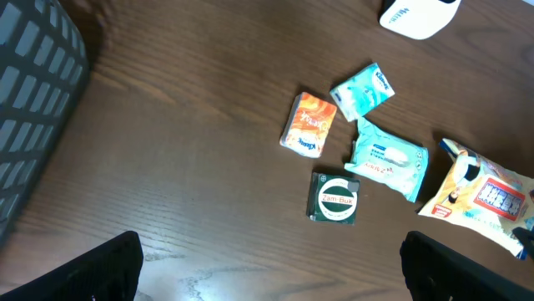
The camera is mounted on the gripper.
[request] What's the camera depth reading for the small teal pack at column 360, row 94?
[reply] The distance from the camera to the small teal pack at column 360, row 94 is 36.7 cm.
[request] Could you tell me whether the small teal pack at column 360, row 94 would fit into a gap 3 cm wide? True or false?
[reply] False
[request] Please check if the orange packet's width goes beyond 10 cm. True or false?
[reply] False
